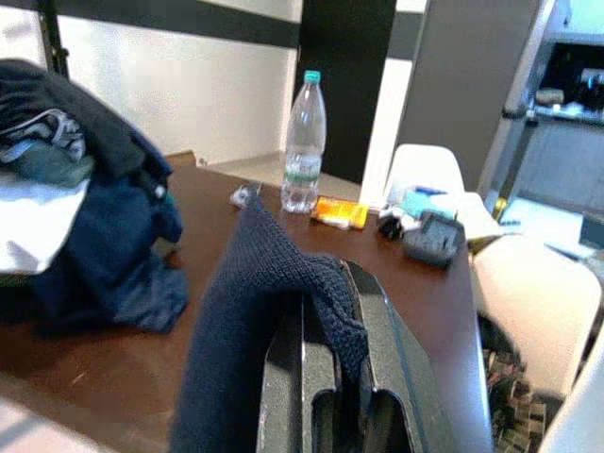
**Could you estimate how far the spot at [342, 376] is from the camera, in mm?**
69

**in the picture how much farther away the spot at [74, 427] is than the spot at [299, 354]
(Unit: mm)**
269

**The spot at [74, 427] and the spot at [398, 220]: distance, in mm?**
626

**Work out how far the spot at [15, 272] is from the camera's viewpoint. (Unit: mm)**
345

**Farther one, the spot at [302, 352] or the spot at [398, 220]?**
spot at [398, 220]

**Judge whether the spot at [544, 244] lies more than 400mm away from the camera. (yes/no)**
yes

